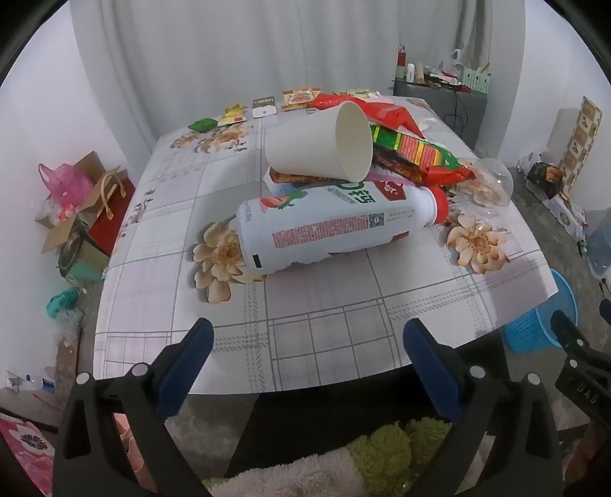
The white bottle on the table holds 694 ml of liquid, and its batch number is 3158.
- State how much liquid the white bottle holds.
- The white bottle holds 694 ml of liquid.
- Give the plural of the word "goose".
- Geese
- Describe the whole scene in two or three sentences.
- A table covered with a white floral and checked cloth stands in a room with pale walls and a grey curtain behind it. A large white bottle, a white cup and colourful packets lie on the table, while bags, boxes and a blue basket sit on the floor around it. Dark gripper fingers reach in from the bottom of the view.
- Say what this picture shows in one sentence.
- A two-fingered gripper faces a table with a patterned cloth, on which lie a bottle, a cup and several colourful packets.
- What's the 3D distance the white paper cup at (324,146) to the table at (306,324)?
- Somewhere around 14.0cm.
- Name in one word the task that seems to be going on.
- Grasping
